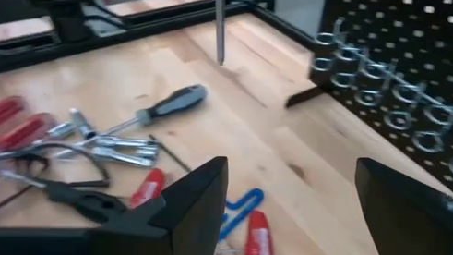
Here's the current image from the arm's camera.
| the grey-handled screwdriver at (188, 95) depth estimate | 42.2 cm. |
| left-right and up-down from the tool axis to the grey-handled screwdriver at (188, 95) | Left 11.9 cm, down 6.6 cm. |
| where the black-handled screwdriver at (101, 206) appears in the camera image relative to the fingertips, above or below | Below. |
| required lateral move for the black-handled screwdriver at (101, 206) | Left. |
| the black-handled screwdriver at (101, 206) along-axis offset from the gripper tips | 14.3 cm. |
